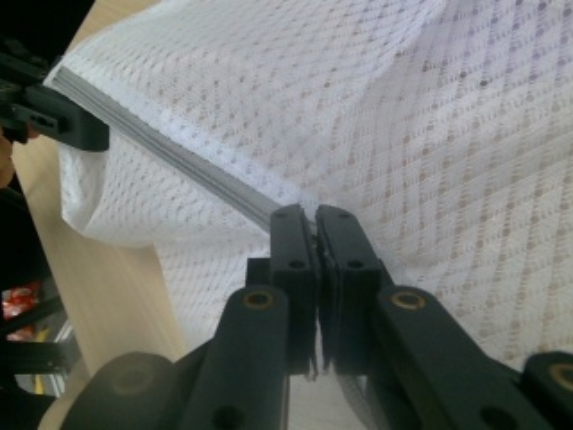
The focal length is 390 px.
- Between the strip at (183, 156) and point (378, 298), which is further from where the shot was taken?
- The strip at (183, 156).
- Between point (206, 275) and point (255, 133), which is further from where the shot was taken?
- Point (206, 275).
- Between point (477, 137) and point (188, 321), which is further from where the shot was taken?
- Point (188, 321).
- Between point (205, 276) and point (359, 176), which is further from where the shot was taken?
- Point (205, 276).
